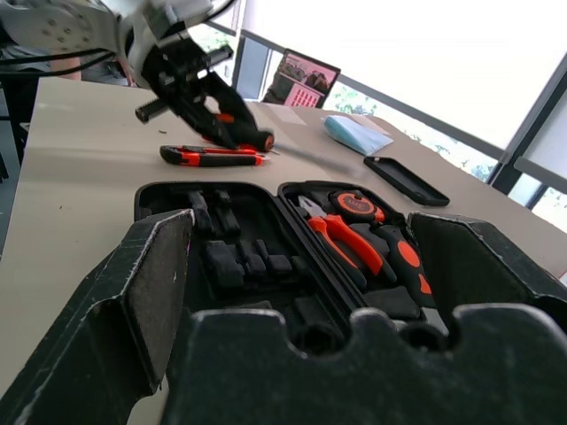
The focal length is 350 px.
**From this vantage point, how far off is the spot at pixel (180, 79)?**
~33 cm

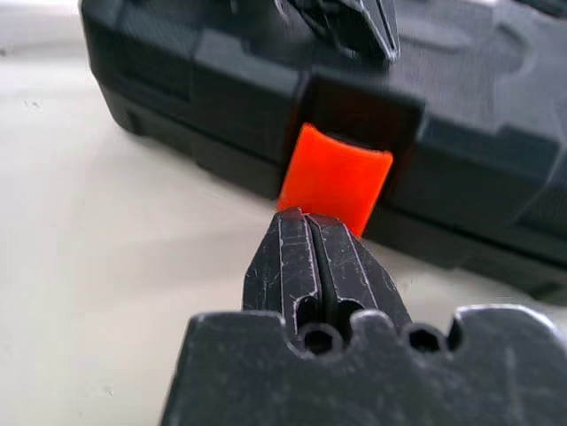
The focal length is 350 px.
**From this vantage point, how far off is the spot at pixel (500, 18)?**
~15 cm

